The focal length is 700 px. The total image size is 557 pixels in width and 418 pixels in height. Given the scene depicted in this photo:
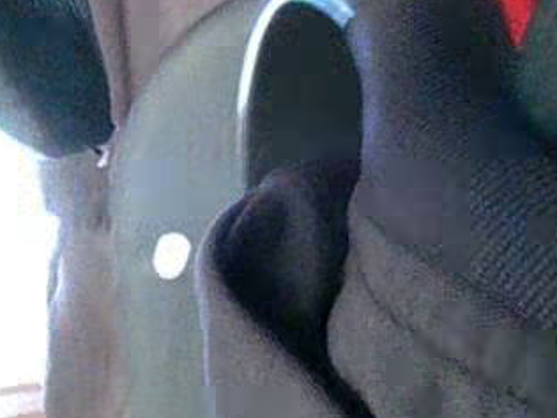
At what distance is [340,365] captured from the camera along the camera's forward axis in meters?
0.109

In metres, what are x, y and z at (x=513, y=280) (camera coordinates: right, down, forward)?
(0.027, 0.008, 0.080)

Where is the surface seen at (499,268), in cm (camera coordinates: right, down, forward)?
(2.6, 0.7, 8.1)

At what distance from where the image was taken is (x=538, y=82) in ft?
0.273

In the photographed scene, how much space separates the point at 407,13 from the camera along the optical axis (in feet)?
0.348

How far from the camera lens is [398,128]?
0.097 meters

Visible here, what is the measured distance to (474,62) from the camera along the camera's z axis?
0.094 meters

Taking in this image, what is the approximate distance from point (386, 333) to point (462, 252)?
18 millimetres

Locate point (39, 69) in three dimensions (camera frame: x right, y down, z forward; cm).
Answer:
(-2.7, -1.6, 8.1)

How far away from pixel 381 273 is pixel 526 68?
33mm

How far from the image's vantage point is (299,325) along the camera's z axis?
0.127m

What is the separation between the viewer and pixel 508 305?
0.080m

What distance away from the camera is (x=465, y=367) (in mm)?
85

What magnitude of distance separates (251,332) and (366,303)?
3.1 centimetres

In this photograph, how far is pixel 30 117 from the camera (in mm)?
87

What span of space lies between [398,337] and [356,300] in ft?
0.041
